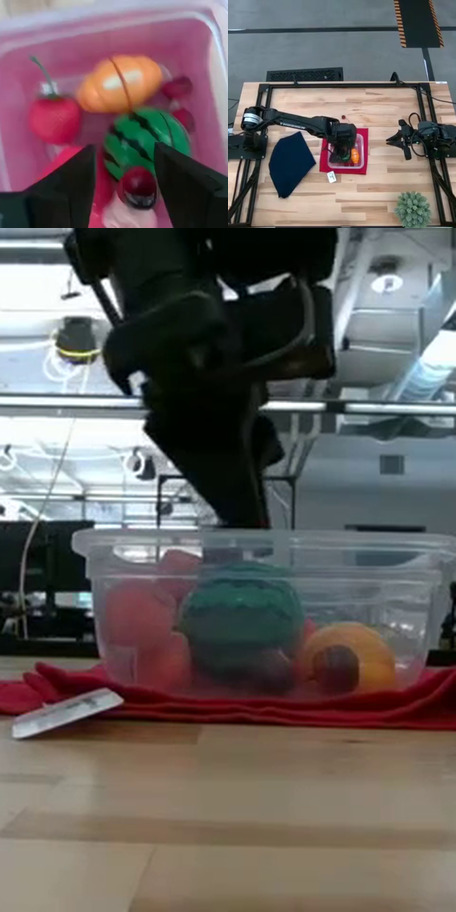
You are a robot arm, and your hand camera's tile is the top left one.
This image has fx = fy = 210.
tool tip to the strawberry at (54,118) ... 6cm
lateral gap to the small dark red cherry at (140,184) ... 1cm right
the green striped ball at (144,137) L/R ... Right
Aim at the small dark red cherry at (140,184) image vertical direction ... Down
